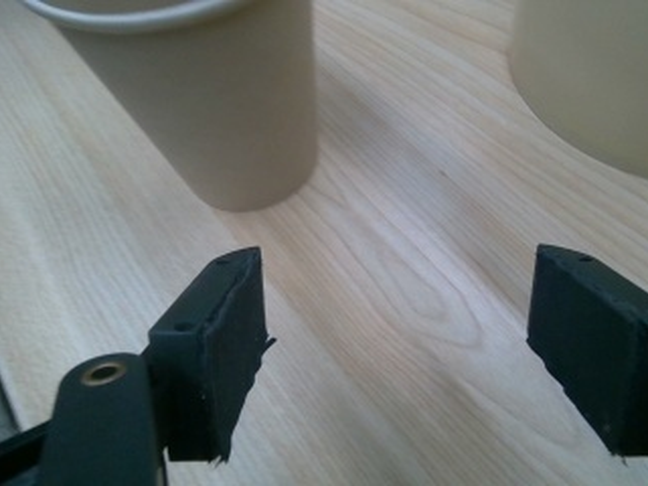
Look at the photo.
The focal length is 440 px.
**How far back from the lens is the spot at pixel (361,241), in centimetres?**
Looks like 15.5 centimetres.

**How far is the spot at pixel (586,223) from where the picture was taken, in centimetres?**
I'd say 14.8 centimetres.

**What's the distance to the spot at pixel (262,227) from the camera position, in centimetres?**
16.2 centimetres or so.

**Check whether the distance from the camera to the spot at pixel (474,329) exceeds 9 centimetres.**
Yes.

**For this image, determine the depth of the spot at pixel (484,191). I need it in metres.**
Roughly 0.159 metres.

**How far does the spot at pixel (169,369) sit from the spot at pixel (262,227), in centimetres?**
It comes to 9.9 centimetres.

